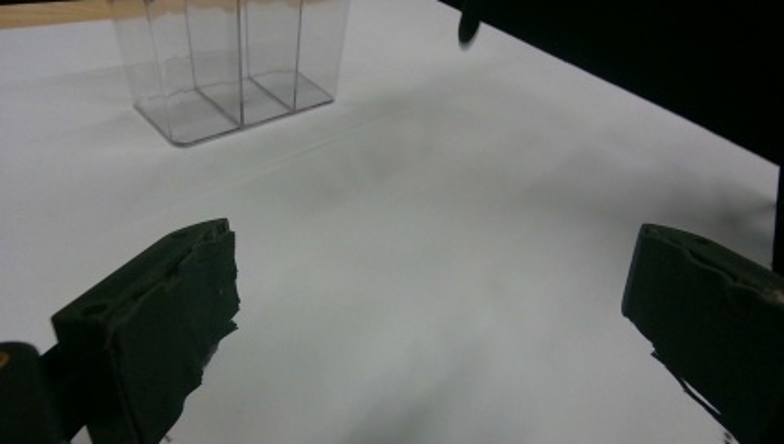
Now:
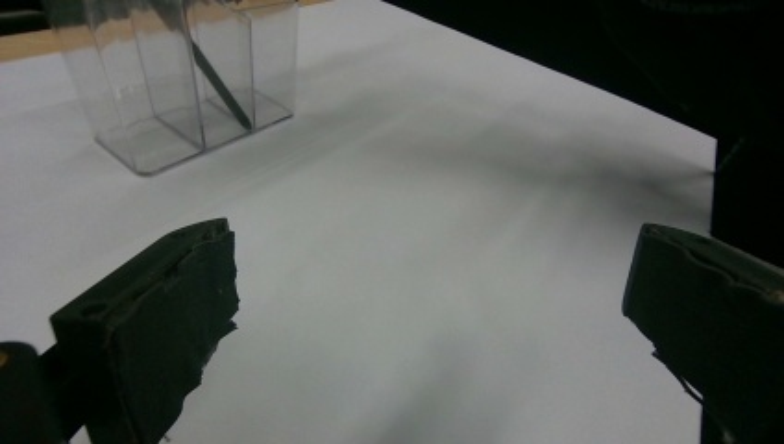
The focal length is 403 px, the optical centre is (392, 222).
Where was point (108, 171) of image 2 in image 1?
[145, 139]
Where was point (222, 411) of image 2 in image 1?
[233, 398]
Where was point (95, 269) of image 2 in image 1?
[122, 236]
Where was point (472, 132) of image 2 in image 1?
[514, 137]
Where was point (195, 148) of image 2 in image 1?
[232, 124]
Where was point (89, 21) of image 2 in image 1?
out of view
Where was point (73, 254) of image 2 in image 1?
[102, 219]
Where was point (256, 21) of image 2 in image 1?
[307, 2]
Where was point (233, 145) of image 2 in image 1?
[271, 124]
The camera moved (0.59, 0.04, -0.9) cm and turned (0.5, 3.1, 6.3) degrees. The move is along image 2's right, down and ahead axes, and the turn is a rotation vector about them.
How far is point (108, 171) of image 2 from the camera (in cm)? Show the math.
Same point in image 1: (145, 139)
Lens distortion: small
With the camera's turn undone = (145, 139) rotated by (-0.5, -3.1, -6.3) degrees = (107, 169)
Parallax in y = 169 - 171 = -2 px, too small to triangulate
Depth by eye ≈ 24.1 cm
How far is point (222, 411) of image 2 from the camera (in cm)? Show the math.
Same point in image 1: (233, 398)
Lens distortion: small
With the camera's turn undone = (233, 398) rotated by (-0.5, -3.1, -6.3) degrees = (228, 424)
Parallax in y = 424 - 411 = 13 px
Pixels from centre = 424 - 222 = 202 px
Depth = (focal length * move down - pixels from centre * move ahead) / parallax = (403 * 0.04 - 202 * (-0.9)) / 13 = (16.12 - (-181.8)) / 13 = 197.92 / 13 = 15.2 cm
